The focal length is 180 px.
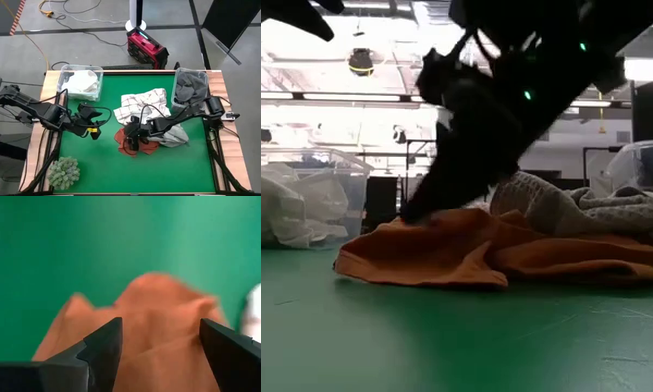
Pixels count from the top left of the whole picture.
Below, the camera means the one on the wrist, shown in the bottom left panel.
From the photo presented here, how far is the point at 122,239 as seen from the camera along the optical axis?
198 mm

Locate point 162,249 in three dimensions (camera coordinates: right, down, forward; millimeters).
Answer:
(35, -48, 187)

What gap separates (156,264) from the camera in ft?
0.58

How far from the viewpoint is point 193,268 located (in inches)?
6.72

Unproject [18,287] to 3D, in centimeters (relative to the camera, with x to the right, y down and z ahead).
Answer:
(-11.0, -0.7, 18.3)

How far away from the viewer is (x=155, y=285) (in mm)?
145

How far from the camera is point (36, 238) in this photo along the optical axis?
0.21m

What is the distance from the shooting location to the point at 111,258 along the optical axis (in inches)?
7.38

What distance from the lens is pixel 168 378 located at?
9.9 centimetres

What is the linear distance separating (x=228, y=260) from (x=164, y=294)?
8.7cm

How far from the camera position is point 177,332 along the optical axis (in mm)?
107

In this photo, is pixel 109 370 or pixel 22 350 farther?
pixel 22 350

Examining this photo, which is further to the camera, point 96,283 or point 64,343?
point 96,283

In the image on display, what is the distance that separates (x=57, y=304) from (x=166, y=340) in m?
0.11

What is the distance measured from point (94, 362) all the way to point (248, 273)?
0.17 m

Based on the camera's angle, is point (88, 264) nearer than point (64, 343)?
No

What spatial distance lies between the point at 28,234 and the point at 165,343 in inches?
8.01

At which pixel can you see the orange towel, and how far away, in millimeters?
[154,318], 113 millimeters
